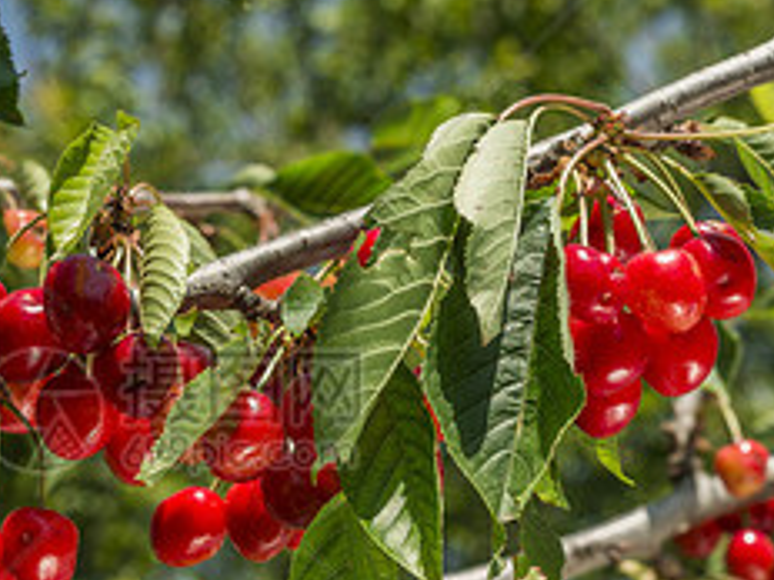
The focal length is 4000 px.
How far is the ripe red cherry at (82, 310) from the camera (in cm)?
95.4
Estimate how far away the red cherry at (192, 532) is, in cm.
103.6
